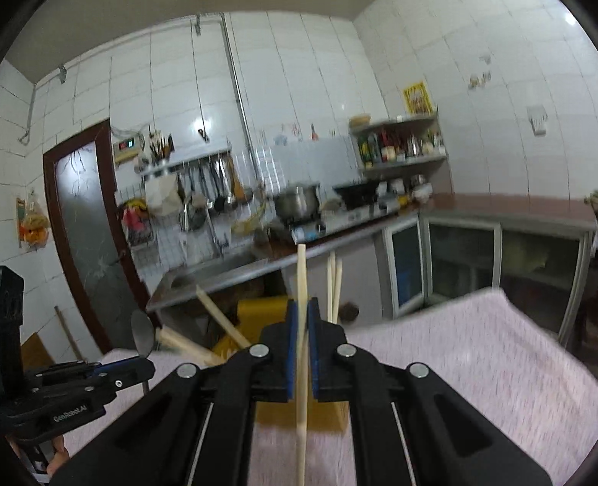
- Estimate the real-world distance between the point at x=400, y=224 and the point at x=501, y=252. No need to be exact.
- 61 cm
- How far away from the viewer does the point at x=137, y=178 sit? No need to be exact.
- 120 cm
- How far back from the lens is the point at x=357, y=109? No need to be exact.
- 176 cm
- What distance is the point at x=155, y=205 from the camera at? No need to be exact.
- 112 cm
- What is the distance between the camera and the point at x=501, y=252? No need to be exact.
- 85 cm
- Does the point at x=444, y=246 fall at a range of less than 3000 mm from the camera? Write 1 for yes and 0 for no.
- 1
